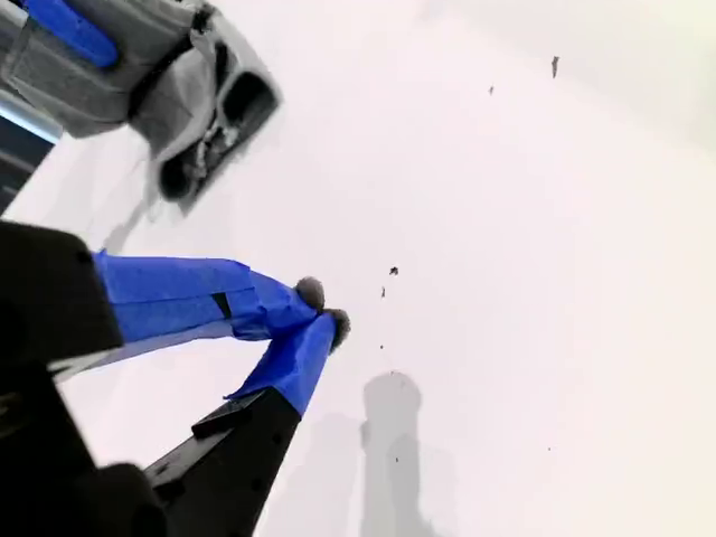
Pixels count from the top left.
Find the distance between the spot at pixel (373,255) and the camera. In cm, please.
Roughly 17.7 centimetres.
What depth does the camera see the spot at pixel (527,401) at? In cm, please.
Roughly 13.0 centimetres.
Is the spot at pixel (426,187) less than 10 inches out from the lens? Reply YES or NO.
YES
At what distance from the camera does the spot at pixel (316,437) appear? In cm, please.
16.5 centimetres from the camera.
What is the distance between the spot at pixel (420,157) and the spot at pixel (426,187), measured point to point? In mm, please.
It comes to 14 millimetres.
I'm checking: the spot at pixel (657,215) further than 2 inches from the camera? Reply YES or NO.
YES
